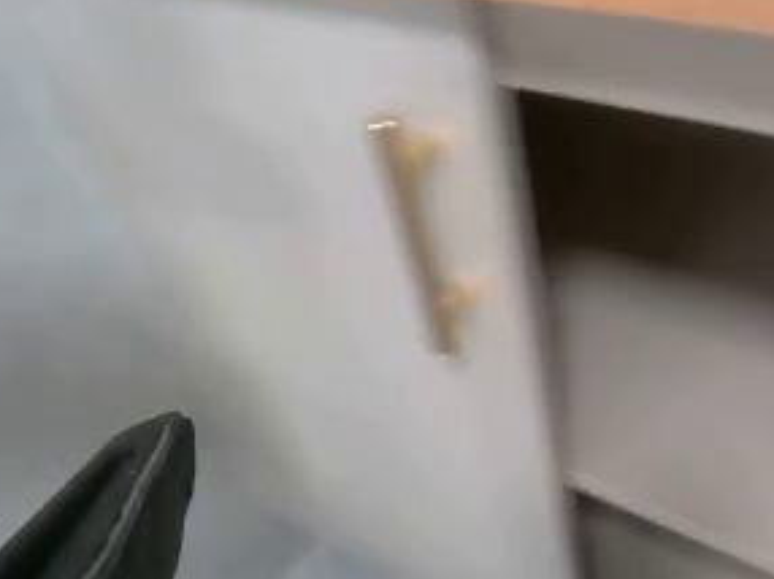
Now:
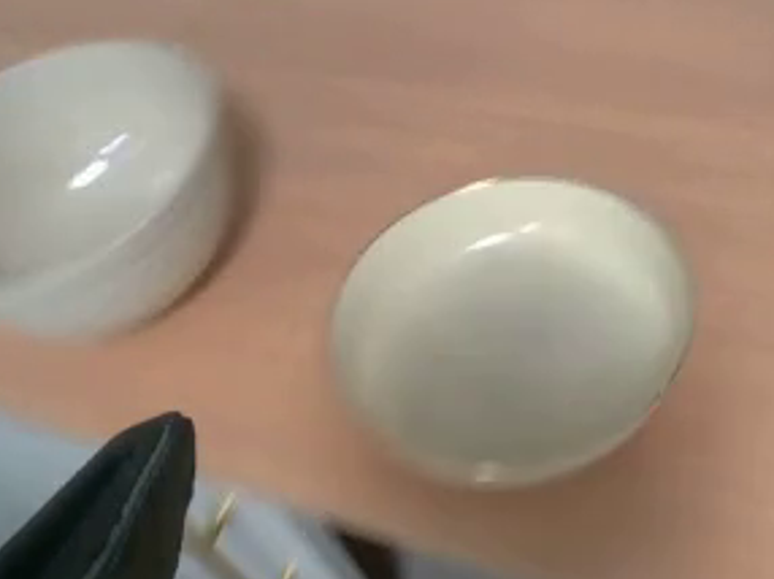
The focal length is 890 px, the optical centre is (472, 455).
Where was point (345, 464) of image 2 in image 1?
out of view
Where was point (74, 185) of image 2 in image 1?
out of view
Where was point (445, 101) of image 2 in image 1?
out of view
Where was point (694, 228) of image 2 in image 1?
out of view
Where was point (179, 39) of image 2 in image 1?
out of view
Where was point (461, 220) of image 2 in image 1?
out of view
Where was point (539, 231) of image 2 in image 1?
out of view
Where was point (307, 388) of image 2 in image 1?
out of view
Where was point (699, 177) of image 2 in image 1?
out of view
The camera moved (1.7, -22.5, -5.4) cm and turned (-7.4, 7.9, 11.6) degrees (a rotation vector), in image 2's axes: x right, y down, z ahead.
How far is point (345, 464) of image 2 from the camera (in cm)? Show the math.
Same point in image 1: out of view, so can't triangulate
Depth by eye ≈ 34.0 cm
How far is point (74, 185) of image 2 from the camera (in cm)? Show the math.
Same point in image 1: out of view, so can't triangulate
Depth by eye ≈ 42.5 cm
